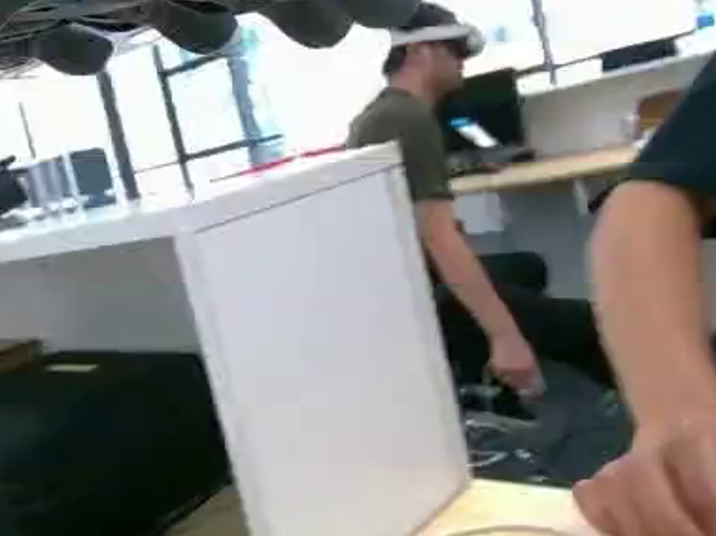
how far behind the spot at (248, 448), depth-wise, is the spot at (497, 416)? 1.58 meters
How much farther from the viewer is the spot at (388, 119) than the spot at (703, 529)? 1.41 meters
The spot at (571, 335) is how far from the camera? 1.83 meters
What is the direct line distance between the spot at (388, 119) and the spot at (497, 416)? 0.74 meters
